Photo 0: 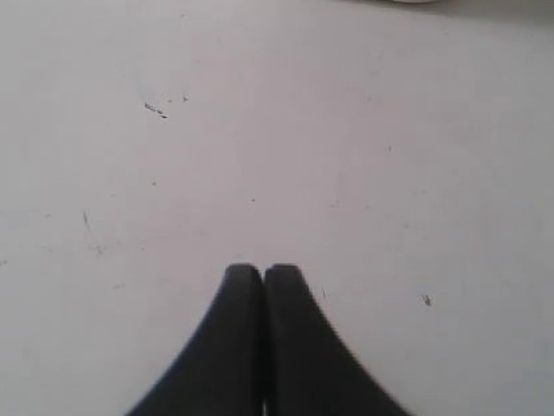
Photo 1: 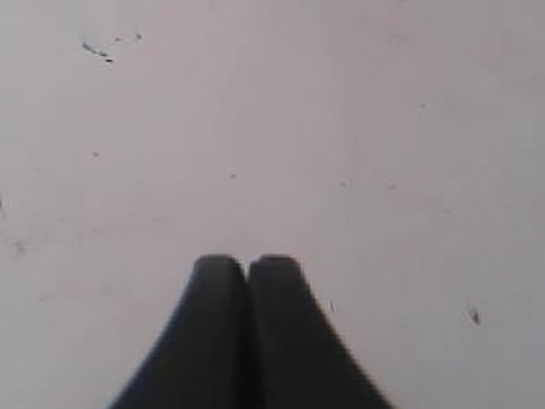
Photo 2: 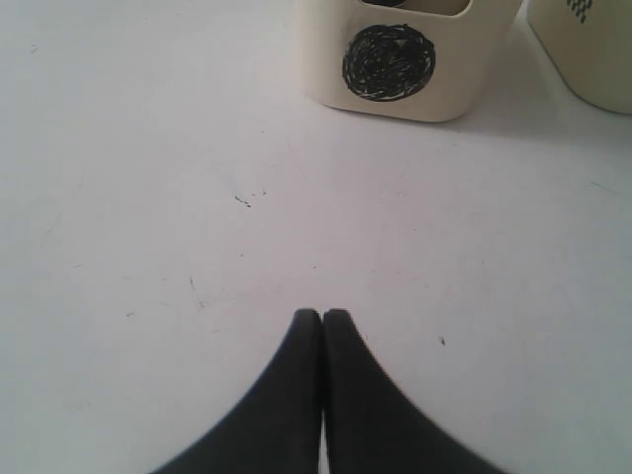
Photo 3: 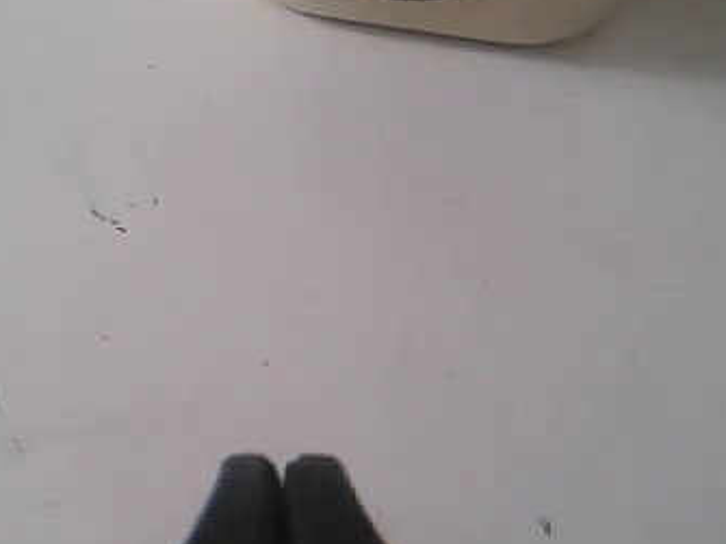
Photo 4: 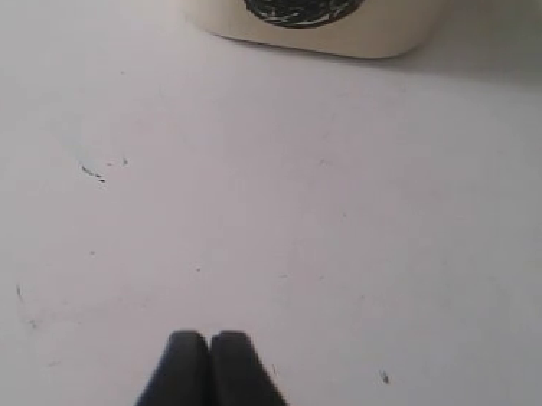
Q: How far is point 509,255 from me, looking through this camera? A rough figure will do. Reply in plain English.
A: Relative to the camera, point 509,255 sits at a depth of 0.26 meters.
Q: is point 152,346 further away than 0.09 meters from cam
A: yes
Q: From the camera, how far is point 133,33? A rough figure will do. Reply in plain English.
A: Relative to the camera, point 133,33 sits at a depth of 0.32 meters.
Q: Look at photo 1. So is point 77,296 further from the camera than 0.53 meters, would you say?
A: no
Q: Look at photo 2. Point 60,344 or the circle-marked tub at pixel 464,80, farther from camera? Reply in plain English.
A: Depth comparison of point 60,344 and the circle-marked tub at pixel 464,80: the farther is the circle-marked tub at pixel 464,80.
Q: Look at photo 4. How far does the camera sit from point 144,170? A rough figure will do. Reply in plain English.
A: The distance between the camera and point 144,170 comes out to 0.27 meters.
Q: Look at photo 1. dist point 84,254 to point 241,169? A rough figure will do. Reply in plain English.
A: The distance separating point 84,254 and point 241,169 is roughly 0.05 meters.
